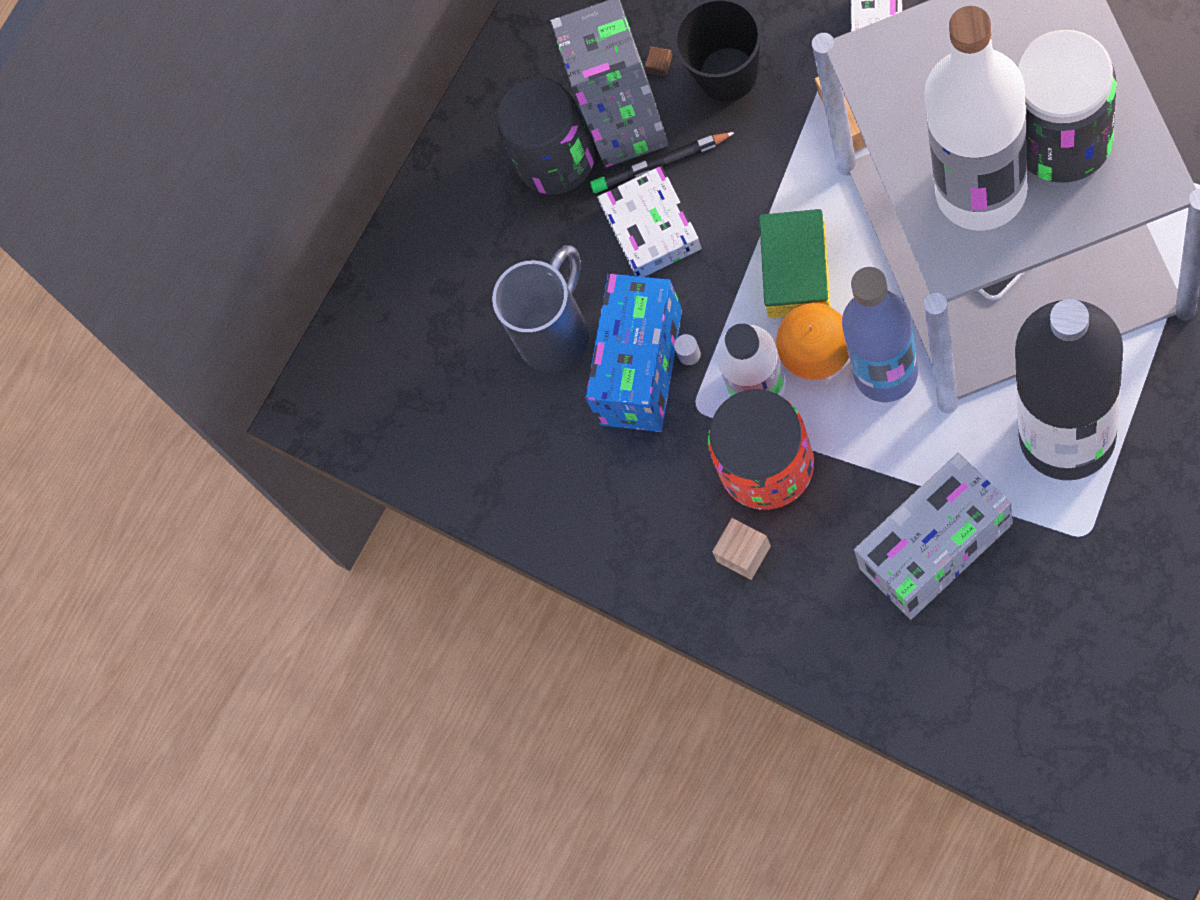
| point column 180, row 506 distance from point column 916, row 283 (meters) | 1.13 |
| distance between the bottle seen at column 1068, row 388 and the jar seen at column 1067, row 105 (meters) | 0.24 |
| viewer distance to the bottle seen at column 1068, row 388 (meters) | 2.07 |
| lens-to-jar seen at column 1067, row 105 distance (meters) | 1.98 |
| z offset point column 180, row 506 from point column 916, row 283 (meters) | 0.75 |
